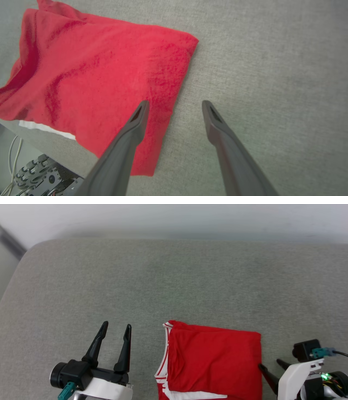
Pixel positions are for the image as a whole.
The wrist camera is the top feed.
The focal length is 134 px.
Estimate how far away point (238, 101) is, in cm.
13.4
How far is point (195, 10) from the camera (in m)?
0.161
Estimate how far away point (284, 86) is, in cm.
12.8
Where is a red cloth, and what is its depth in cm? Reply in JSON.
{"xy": [103, 73], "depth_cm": 14.6}
